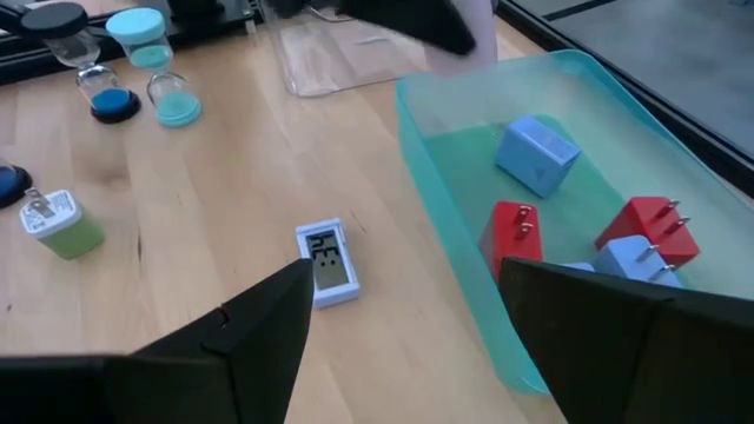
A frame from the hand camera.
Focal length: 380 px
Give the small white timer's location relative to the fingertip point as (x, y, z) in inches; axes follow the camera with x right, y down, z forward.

[-2.1, 0.0, 7.2]

